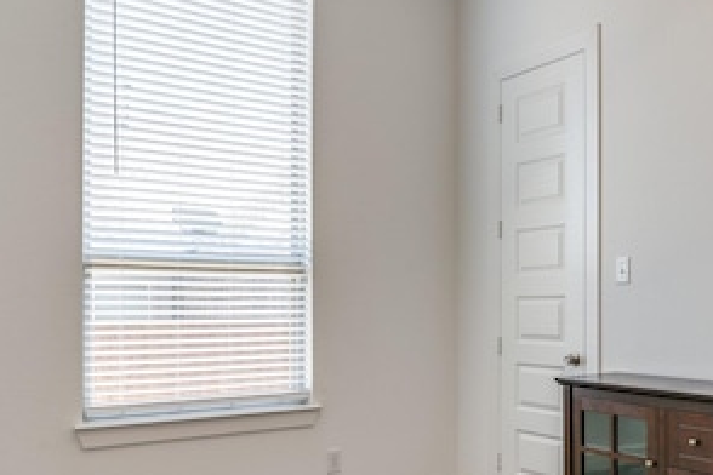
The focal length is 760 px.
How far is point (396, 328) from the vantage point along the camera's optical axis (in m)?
4.12

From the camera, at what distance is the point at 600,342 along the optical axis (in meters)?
3.33

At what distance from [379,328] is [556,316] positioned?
38.4 inches

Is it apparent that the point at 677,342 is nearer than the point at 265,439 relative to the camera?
Yes

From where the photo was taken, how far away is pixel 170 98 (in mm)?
3612

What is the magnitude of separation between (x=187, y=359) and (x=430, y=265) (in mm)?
1446

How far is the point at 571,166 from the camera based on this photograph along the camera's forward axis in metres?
3.58

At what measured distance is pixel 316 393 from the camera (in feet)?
12.7

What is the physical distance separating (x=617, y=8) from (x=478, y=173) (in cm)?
117

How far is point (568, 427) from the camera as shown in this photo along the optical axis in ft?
9.72

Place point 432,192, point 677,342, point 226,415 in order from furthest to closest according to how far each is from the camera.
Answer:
point 432,192 > point 226,415 > point 677,342

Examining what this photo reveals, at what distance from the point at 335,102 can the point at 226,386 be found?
5.09 feet

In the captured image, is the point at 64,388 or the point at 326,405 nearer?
the point at 64,388

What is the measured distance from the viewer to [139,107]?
3542mm

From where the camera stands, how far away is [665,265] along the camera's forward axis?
120 inches

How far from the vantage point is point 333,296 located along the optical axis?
395cm

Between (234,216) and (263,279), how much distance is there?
337mm

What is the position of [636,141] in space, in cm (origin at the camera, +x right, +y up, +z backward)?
(124, 42, -325)

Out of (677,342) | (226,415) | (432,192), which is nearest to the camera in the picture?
(677,342)

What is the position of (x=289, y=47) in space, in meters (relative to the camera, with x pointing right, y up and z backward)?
(-0.31, 0.94, -3.97)

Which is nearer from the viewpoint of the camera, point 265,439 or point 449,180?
point 265,439

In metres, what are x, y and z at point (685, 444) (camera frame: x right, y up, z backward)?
(1.14, -0.72, -2.44)

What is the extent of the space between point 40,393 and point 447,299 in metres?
2.14
